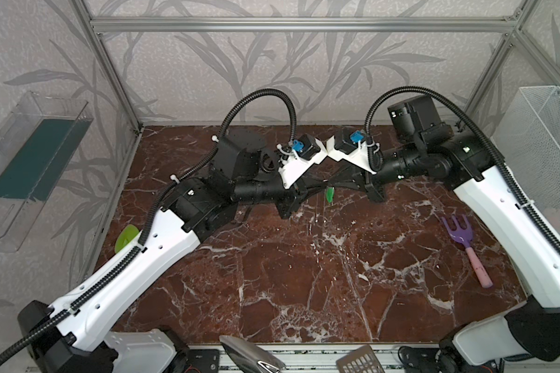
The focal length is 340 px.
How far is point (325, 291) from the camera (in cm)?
86.5
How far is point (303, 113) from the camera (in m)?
1.247
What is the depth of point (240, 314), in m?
0.829
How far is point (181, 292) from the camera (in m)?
0.864
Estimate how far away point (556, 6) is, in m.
0.856
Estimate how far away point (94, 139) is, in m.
1.034
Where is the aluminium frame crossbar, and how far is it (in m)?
(101, 24), 0.950 m
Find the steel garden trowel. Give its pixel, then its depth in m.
(264, 369), 0.738 m
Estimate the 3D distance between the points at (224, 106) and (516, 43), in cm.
92.4
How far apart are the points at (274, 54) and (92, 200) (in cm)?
70.2
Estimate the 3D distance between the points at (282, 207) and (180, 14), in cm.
67.2
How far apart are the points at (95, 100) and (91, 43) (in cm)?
16.4
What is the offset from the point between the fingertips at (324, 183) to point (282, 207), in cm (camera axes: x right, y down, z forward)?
-7.8, 3.6, -6.0
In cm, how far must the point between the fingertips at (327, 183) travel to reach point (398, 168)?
14.2
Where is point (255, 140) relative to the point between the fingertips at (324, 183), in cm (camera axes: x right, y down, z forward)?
-11.8, -7.6, -13.4
